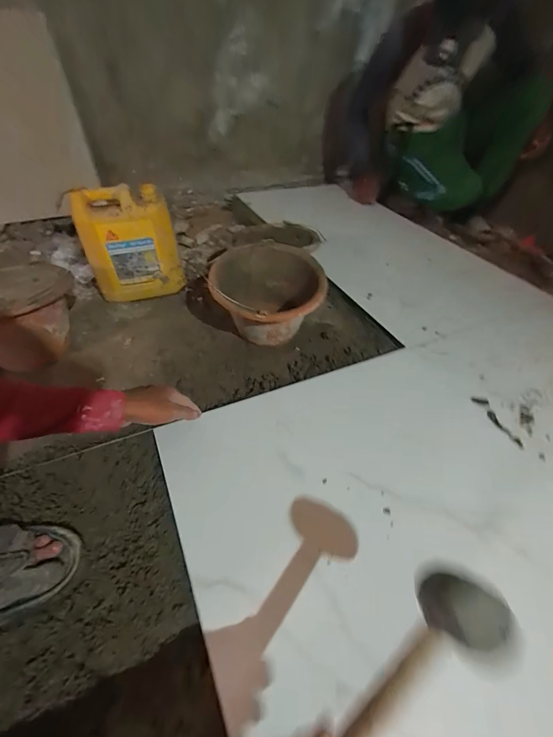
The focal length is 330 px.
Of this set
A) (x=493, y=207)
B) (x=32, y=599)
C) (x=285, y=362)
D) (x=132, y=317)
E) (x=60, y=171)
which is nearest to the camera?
(x=32, y=599)

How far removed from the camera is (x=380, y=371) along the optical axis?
731mm

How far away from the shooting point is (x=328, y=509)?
1.676 ft

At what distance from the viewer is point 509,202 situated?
1378 millimetres

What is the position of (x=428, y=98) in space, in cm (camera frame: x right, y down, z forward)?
(55.0, -97.7, 119.0)

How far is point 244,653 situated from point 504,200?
5.688 ft

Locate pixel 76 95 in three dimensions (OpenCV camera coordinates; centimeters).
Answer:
(-89.0, -121.8, 146.8)

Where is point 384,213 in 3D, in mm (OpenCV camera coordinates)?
(488, -704, 1496)

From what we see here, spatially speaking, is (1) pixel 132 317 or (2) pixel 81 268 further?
(2) pixel 81 268

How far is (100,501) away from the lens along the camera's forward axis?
51.8cm

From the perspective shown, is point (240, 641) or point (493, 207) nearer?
point (240, 641)

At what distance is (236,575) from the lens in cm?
44.4

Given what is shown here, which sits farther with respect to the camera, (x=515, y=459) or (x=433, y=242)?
(x=433, y=242)

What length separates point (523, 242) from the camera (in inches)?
49.93

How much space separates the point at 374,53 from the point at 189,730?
5.828ft

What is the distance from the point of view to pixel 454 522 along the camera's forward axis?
1.634 feet

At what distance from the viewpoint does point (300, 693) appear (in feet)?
1.199

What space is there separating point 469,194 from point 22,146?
1.927 metres

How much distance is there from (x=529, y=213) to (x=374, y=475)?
4.718ft

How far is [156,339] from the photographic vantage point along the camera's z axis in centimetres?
84.3

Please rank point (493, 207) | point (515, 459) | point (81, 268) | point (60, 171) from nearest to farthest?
1. point (515, 459)
2. point (81, 268)
3. point (493, 207)
4. point (60, 171)

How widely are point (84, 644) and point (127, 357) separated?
53.3 centimetres

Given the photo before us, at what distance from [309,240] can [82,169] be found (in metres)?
1.239
